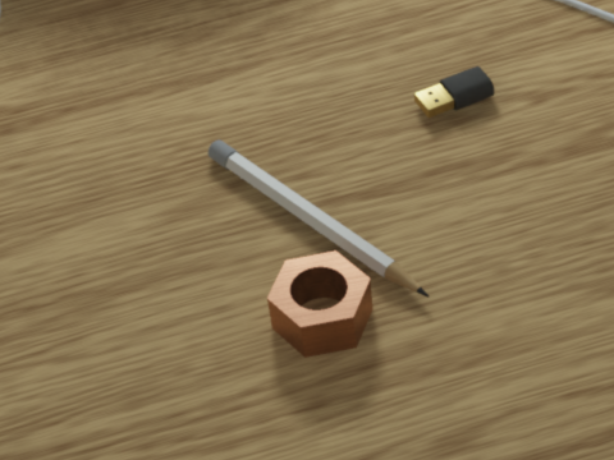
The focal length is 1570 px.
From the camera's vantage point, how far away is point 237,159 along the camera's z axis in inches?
24.30

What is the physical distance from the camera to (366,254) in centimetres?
57.7

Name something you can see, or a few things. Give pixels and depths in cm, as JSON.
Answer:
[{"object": "plug", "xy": [456, 92], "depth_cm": 63.1}, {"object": "pencil", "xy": [312, 216], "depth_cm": 59.2}, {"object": "nut", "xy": [317, 284], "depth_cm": 56.8}]

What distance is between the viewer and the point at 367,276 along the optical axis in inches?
21.90

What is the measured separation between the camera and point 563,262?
22.66 inches

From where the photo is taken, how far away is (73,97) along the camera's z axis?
66.4 cm

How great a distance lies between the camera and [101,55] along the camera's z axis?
0.682m

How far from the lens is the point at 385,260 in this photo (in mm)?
574

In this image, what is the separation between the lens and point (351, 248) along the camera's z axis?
58.1 centimetres
